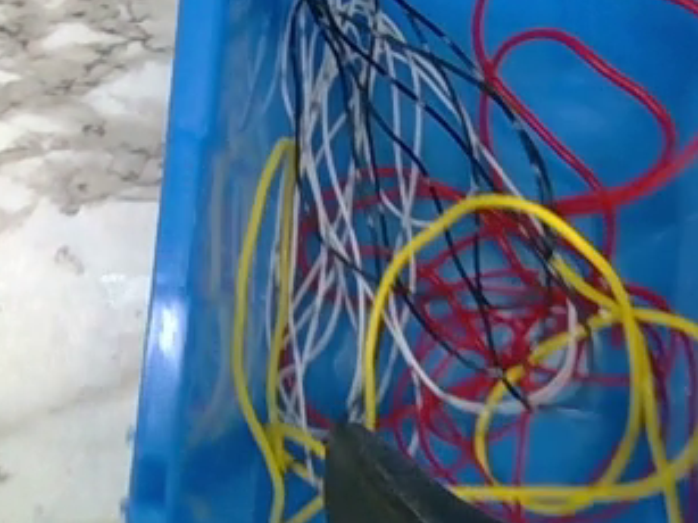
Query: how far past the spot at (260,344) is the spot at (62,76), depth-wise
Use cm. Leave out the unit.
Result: 5.1
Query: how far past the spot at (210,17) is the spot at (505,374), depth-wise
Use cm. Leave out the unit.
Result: 8.2
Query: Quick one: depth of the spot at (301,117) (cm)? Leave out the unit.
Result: 31.3
